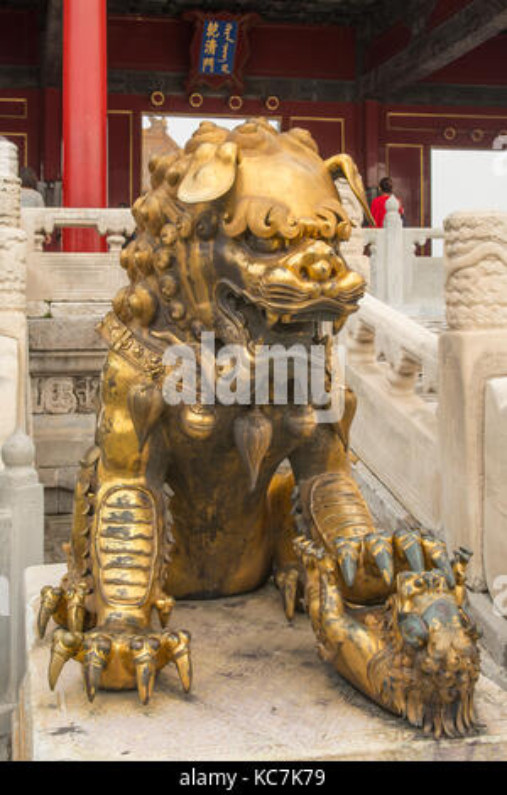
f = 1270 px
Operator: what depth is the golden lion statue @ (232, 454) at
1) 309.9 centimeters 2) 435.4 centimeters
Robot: 1)
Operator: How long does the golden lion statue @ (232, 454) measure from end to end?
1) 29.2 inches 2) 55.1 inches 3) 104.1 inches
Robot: 2)
